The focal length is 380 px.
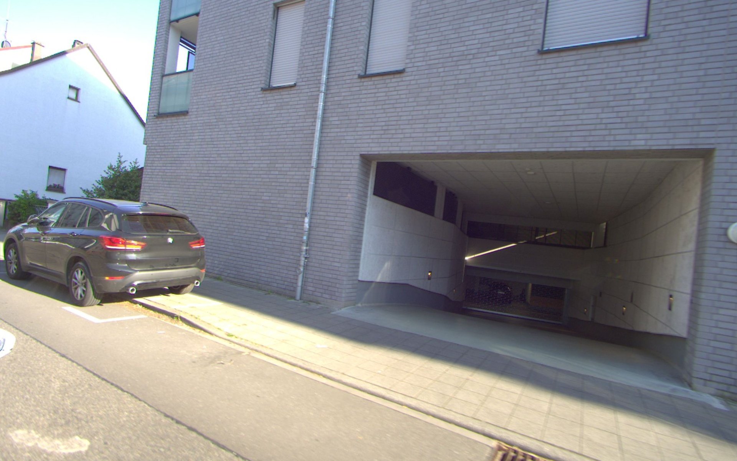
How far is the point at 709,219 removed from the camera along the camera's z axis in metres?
4.87

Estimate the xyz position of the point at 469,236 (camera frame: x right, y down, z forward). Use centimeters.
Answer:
(552, -21, 2109)

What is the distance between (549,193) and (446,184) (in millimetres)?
3028

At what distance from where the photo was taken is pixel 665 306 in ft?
22.8

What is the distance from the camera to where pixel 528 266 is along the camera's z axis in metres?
19.8

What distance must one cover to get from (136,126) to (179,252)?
26563 millimetres

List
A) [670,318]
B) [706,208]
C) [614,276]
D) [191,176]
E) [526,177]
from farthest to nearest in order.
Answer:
[614,276], [191,176], [526,177], [670,318], [706,208]

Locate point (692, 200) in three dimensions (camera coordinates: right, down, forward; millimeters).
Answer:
(4906, -591, 5760)

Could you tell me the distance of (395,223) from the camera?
9.15m

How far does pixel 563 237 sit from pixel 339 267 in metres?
16.1

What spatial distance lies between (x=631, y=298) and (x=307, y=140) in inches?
397

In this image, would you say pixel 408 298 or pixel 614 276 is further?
pixel 614 276

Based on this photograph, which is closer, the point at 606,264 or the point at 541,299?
the point at 606,264

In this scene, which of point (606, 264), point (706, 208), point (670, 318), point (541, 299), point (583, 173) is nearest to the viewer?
point (706, 208)

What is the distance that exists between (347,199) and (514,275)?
55.5ft

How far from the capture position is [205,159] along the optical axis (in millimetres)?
9822

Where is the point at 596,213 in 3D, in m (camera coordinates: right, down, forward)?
(8.31, -0.97, 13.90)

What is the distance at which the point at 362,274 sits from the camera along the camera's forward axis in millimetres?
8032

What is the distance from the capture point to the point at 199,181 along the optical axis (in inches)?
389

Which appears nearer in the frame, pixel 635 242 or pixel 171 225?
pixel 171 225

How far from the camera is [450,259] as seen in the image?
522 inches

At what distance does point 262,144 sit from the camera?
885 centimetres

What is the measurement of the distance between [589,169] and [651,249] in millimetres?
2741
